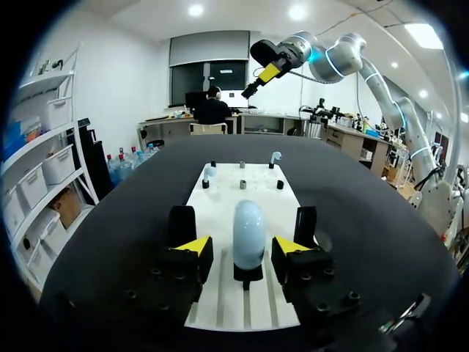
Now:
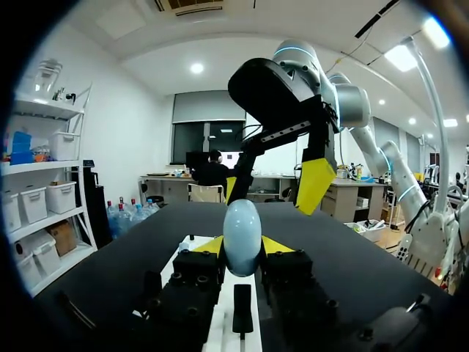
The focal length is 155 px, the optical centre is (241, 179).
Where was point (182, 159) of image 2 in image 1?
[182, 100]
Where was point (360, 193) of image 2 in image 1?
[365, 144]
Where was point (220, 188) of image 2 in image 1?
[223, 126]
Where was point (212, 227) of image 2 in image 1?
[231, 156]
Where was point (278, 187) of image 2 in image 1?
[282, 126]
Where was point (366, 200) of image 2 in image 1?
[369, 153]
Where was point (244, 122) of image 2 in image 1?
[247, 61]
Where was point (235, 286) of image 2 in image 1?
[296, 210]
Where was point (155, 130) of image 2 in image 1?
[151, 76]
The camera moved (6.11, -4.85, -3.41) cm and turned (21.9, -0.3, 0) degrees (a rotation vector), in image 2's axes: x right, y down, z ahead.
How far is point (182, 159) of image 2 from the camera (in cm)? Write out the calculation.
Same point in image 1: (182, 100)
Lens distortion: too large to triangulate
Depth ≈ 295.0 cm
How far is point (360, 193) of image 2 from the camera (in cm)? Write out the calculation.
Same point in image 1: (365, 144)
Lens distortion: too large to triangulate
Depth ≈ 174.4 cm
